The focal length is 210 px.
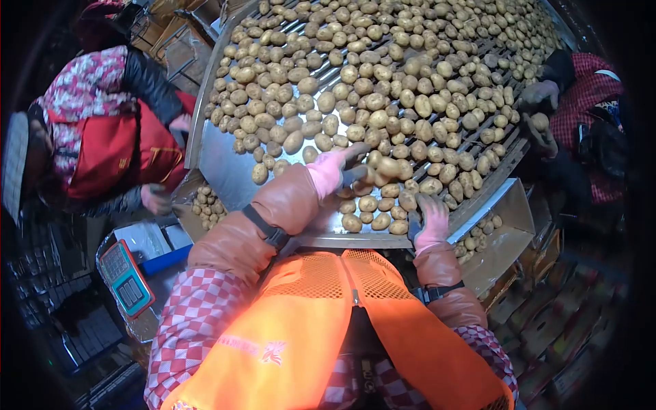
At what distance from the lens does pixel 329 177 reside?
1.272ft

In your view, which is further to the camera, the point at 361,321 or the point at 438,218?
the point at 438,218

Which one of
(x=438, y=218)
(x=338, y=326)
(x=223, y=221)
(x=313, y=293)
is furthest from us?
(x=438, y=218)

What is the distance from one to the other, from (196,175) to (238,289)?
0.626 m

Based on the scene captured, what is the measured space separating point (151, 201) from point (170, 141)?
0.216 meters

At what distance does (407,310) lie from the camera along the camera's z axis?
0.222m

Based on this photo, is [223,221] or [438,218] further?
[438,218]

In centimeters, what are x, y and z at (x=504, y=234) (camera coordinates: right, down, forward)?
(72.6, 14.5, 58.4)

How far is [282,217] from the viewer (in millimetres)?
340

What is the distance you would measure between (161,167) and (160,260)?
406mm

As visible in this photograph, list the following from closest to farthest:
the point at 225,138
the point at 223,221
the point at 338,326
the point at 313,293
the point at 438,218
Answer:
the point at 338,326
the point at 313,293
the point at 223,221
the point at 438,218
the point at 225,138

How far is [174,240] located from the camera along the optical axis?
79.7 centimetres

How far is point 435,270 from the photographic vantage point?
0.387 meters

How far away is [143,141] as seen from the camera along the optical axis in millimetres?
483

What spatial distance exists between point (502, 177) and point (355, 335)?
55.5 centimetres

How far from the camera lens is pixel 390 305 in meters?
0.235

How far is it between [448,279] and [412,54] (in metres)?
0.616

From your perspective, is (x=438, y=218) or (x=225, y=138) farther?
(x=225, y=138)

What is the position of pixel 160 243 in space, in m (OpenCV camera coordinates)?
(-0.739, 0.209, 0.744)

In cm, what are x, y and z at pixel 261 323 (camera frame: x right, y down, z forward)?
(-6.4, 13.4, 18.9)

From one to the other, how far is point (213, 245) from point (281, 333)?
178 millimetres

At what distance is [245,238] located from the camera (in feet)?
1.018

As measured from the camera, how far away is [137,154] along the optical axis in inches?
18.47
